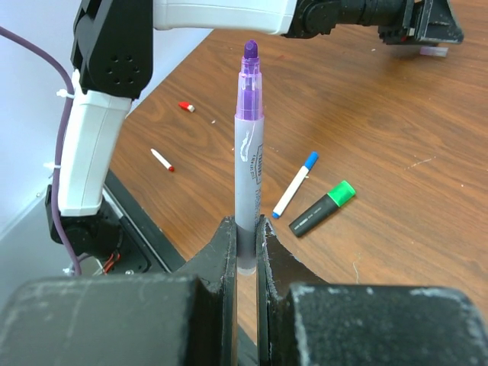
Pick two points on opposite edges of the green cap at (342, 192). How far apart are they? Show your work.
Physical size ≈ 3.3 cm
Opposite edges: (333, 201), (350, 185)
Size in pixels = sqrt((350 - 333)^2 + (201 - 185)^2) = 23 px
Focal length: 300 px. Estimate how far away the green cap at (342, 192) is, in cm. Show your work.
Distance from the camera = focal length * physical size / size in pixels = 300 * 3.3 / 23 = 43.0 cm
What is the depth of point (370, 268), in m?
0.39
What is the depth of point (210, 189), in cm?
53.1
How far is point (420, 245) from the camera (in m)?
0.38
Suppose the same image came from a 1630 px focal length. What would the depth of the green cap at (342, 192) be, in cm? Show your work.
Distance from the camera = focal length * physical size / size in pixels = 1630 * 3.3 / 23 = 233.9 cm
